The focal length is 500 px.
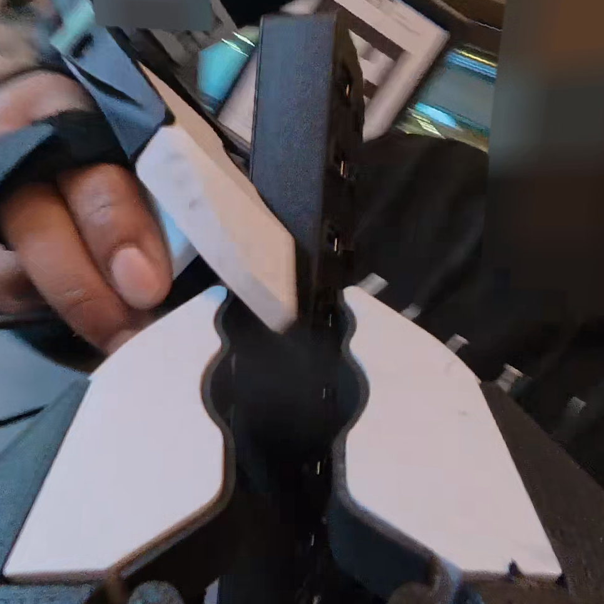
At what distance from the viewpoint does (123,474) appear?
0.07m

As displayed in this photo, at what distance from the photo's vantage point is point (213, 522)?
0.224 ft

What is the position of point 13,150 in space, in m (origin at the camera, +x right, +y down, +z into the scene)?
(-0.079, -0.040, 0.138)

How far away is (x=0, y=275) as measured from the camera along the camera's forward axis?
0.18 m

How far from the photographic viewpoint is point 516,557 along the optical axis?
0.06 m

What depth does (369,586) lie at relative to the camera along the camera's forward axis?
0.239 ft

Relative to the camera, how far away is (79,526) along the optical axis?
0.07m

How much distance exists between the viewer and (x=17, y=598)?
0.187 ft

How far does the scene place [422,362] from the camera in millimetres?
99

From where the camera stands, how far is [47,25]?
0.20 m
